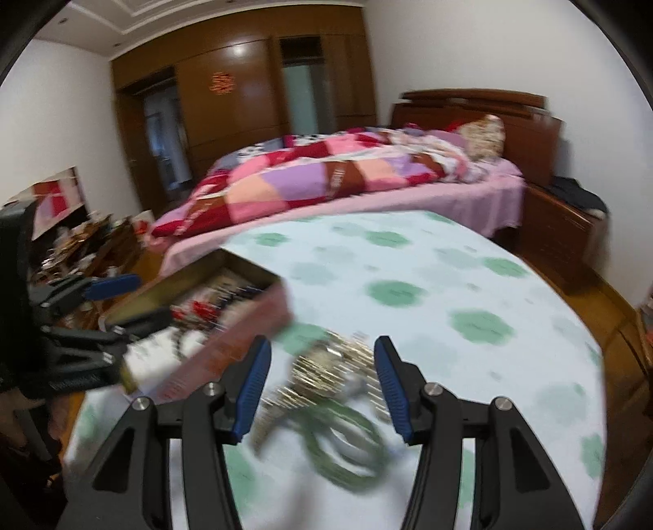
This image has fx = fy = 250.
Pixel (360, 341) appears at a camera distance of 235 millimetres.
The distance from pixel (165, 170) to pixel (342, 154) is 3902 millimetres.
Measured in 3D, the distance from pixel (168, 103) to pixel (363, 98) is 3260 millimetres.
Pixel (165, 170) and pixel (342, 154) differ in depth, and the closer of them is pixel (342, 154).
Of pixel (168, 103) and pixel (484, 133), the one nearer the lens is pixel (484, 133).
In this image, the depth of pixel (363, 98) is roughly 2802 millimetres.
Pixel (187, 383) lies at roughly 186 millimetres from the camera.
